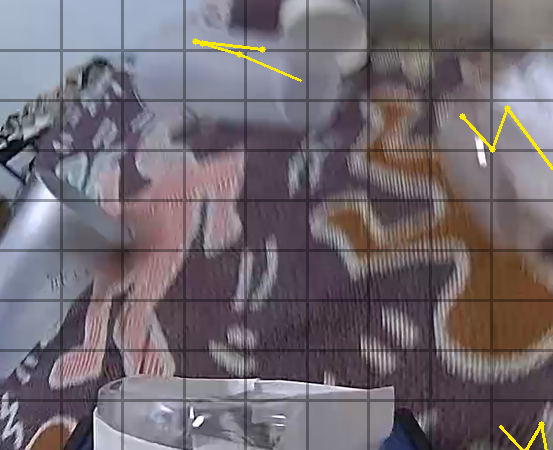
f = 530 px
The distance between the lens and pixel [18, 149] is 80.1 inches.
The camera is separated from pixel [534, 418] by 6.4 inches.
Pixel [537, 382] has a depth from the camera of 6.7 inches.
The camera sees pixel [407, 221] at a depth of 9.9 inches.
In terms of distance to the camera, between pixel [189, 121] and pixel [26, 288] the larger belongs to pixel [189, 121].
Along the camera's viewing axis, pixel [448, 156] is 8.1 inches out.
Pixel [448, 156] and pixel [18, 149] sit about 86.0 inches from each other.
